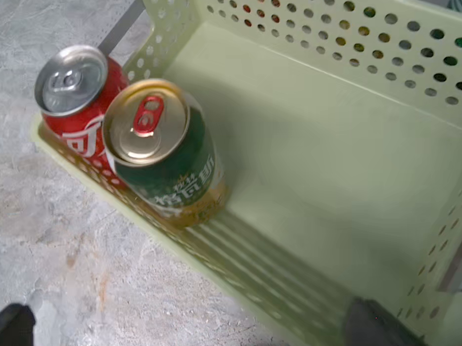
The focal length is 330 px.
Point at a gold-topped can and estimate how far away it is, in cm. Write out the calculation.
Pixel: (156, 137)
Edges: (115, 172), (210, 136)
Size in the image = √((210 - 115)² + (172 - 136)²) = 102 px
Physical size ≈ 6.2 cm
Depth = focal length × physical size / size in the image = 330 × 6.2 / 102 = 20.1 cm
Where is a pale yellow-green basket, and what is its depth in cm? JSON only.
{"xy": [377, 104], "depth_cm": 29.0}
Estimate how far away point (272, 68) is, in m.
0.33
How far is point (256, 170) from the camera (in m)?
0.29
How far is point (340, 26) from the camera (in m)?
0.27
